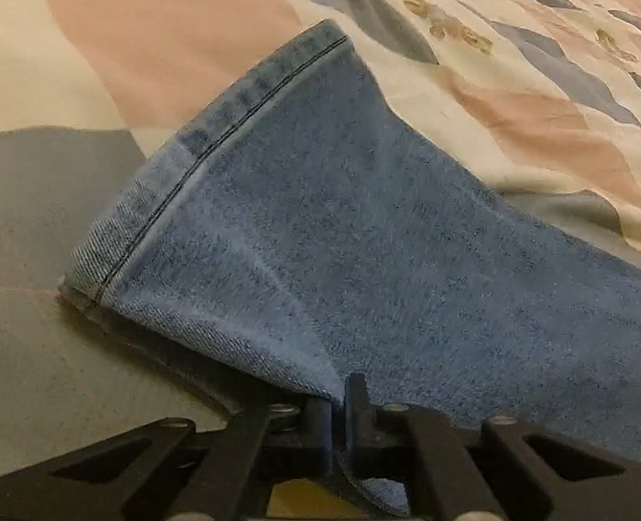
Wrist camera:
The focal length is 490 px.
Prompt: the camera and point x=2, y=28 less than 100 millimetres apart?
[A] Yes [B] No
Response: B

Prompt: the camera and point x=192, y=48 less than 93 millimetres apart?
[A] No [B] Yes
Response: A

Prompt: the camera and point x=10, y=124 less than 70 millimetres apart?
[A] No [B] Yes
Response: A

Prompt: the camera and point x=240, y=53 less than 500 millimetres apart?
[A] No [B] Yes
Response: B

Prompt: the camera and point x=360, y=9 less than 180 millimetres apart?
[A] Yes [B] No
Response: B

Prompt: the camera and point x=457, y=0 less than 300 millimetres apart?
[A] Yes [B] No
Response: B

